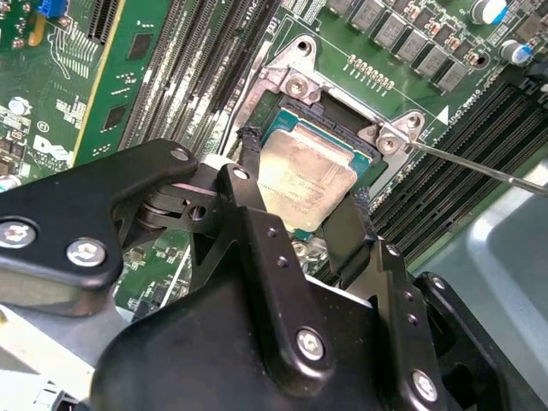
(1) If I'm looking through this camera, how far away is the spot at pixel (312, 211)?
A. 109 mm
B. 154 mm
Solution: B
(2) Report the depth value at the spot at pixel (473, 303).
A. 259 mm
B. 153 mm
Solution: B
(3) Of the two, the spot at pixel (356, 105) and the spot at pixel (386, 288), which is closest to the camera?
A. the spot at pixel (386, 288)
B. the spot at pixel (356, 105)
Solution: A
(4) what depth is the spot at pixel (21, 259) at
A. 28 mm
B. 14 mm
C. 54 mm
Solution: C
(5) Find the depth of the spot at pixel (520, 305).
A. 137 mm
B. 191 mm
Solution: A
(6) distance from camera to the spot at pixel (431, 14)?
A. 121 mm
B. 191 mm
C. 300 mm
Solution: A
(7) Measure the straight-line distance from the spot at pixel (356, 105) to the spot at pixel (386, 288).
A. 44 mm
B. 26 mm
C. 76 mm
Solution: C
